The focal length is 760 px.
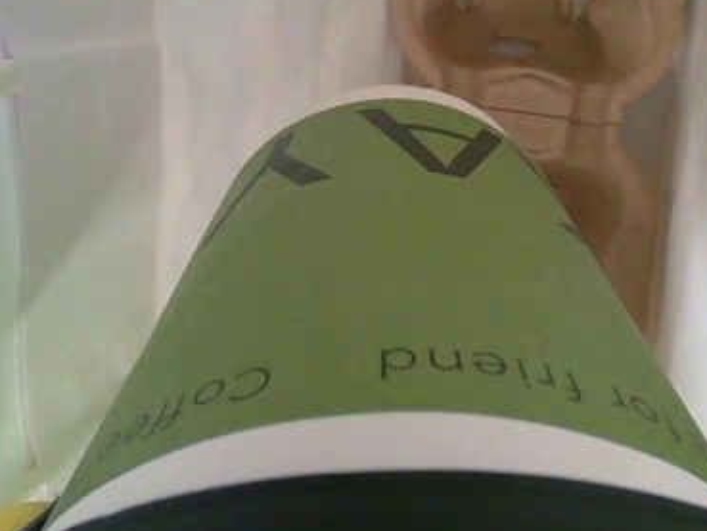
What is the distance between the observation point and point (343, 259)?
0.260ft

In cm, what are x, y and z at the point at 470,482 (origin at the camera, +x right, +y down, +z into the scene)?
(0.8, 1.6, 5.4)

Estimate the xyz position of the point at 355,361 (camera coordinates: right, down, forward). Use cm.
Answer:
(0.0, 0.8, 6.6)

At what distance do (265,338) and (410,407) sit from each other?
0.056ft

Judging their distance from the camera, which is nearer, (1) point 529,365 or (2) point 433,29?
(1) point 529,365

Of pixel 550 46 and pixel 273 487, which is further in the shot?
pixel 550 46

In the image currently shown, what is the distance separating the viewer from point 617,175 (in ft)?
0.887

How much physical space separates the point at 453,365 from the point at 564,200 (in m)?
0.228

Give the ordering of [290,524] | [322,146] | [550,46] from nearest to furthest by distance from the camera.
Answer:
[290,524], [322,146], [550,46]

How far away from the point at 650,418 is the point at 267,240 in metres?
0.045

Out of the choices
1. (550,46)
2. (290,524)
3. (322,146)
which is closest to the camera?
(290,524)

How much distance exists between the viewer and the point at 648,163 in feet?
0.913

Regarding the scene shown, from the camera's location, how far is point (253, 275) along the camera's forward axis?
0.082 metres

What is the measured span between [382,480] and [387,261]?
1.13 inches

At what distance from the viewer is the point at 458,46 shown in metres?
0.277

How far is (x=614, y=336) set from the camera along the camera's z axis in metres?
0.079

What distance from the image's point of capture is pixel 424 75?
0.897 feet

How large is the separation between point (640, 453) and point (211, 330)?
0.137ft

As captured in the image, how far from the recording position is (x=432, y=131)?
0.106m

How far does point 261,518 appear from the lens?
2.07 inches

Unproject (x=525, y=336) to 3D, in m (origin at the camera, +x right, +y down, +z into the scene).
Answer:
(0.016, 0.007, 0.070)

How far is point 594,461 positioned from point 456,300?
0.021 m

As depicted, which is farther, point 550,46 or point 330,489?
point 550,46
